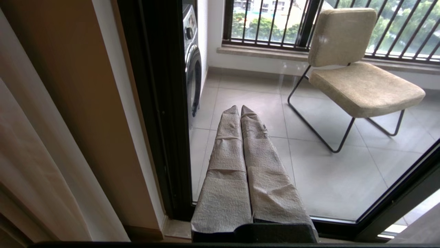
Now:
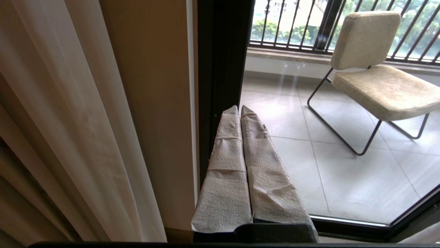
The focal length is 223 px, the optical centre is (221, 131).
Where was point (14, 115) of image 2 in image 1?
out of view
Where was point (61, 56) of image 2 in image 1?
out of view
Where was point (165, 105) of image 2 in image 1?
[96, 102]
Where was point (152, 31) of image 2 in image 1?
[63, 27]
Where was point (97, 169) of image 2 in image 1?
[24, 166]
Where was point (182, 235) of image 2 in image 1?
[147, 233]
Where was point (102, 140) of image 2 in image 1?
[23, 137]
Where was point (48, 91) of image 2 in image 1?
out of view
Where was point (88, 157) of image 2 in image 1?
[11, 154]
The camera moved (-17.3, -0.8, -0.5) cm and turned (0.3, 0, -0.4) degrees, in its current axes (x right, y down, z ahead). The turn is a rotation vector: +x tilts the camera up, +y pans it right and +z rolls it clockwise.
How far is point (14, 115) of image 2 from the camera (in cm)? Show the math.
Same point in image 1: out of view, so can't triangulate
Depth ≈ 44.9 cm
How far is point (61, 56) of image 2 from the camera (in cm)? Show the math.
Same point in image 1: out of view, so can't triangulate
Depth ≈ 35.5 cm
